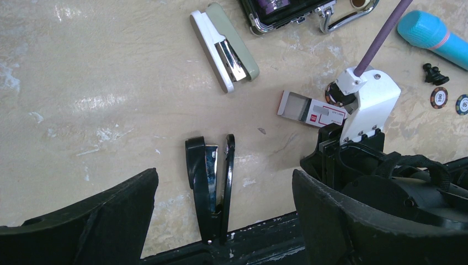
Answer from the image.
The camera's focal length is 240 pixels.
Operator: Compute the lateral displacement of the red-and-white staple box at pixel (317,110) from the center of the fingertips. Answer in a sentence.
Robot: Compared with the fingertips, the red-and-white staple box at pixel (317,110) sits off to the side by 12.6 cm right.
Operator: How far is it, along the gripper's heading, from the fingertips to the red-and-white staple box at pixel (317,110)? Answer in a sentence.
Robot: Measured along the approach axis, the fingertips are short of the red-and-white staple box at pixel (317,110) by 17.8 cm.
